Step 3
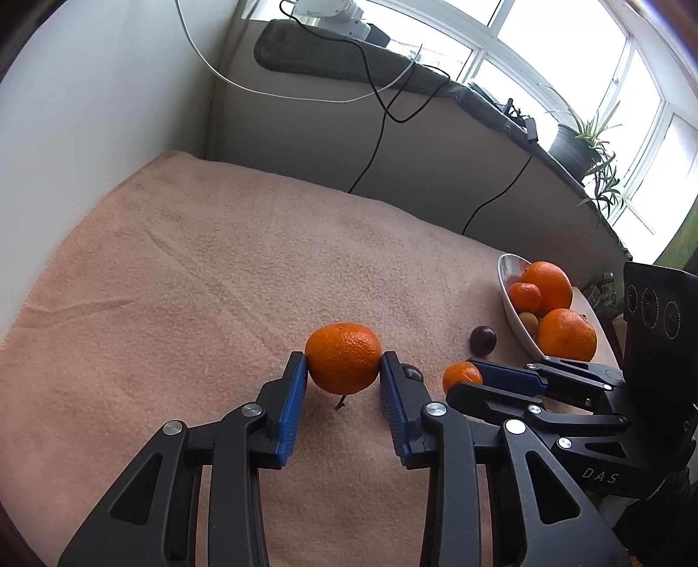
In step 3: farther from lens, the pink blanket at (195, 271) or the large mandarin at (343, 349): the pink blanket
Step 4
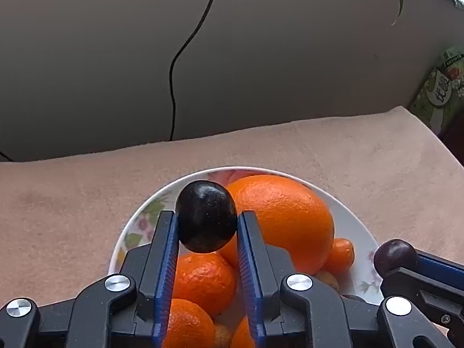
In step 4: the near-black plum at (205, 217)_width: 22 millimeters
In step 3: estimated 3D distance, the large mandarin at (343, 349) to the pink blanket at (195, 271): 114 millimeters
